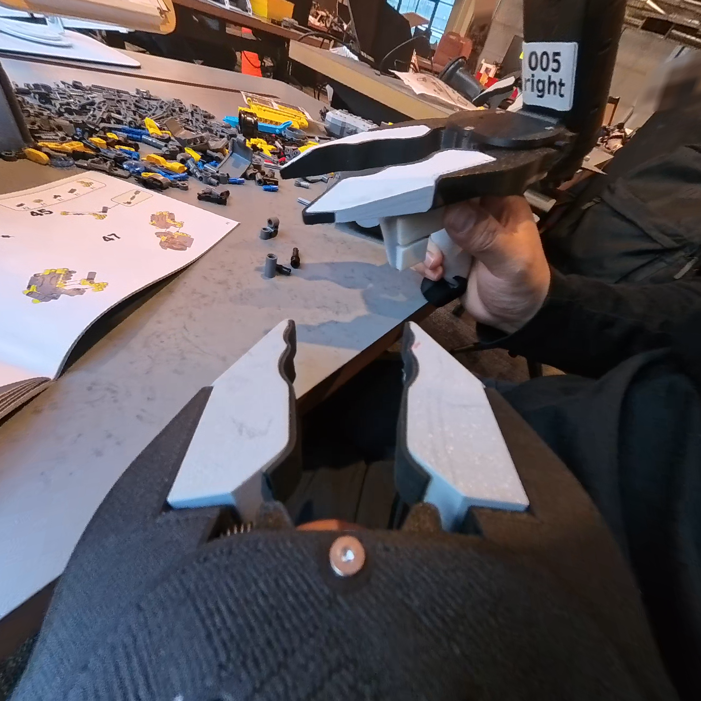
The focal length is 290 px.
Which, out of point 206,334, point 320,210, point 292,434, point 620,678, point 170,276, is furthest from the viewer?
point 170,276

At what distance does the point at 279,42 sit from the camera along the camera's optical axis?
67.98 inches

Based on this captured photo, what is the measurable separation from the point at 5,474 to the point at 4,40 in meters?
0.63

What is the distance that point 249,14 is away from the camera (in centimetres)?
153.3

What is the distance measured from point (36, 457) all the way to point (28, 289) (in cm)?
8.3

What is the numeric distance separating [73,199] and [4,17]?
1.698 ft

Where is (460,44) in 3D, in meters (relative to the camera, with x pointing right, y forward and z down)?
(1.272, 3.411, -3.546)

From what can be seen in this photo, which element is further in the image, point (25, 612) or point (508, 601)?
point (25, 612)

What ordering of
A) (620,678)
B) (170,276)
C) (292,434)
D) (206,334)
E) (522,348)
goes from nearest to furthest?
(620,678) → (292,434) → (206,334) → (170,276) → (522,348)

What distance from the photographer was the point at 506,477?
66 mm

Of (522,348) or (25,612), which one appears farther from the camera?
(522,348)

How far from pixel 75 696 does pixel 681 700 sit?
0.457ft

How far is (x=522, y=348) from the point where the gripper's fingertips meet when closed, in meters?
0.19

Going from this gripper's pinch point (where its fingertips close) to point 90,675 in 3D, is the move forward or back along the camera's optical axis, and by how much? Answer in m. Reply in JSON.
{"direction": "back", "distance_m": 0.114}

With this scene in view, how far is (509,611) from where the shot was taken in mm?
44

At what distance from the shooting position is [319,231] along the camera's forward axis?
28.8cm

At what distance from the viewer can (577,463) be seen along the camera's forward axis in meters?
0.13

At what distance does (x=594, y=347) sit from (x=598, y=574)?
0.24m

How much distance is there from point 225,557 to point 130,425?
0.344 feet

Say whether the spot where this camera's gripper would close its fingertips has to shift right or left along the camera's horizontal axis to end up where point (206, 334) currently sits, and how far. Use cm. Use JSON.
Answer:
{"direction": "left", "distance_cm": 8.2}

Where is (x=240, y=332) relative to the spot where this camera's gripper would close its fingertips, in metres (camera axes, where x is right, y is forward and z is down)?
(-0.066, 0.023, 0.004)

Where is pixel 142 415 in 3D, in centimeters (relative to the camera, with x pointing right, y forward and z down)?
(-9.1, 12.9, 2.9)

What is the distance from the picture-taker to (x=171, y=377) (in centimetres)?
14.5

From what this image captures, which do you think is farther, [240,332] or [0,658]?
[240,332]

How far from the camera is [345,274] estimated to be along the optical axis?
0.822ft

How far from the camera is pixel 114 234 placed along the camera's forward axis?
19.7cm

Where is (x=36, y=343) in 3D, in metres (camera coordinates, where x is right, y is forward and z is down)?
(-0.138, 0.129, -0.003)
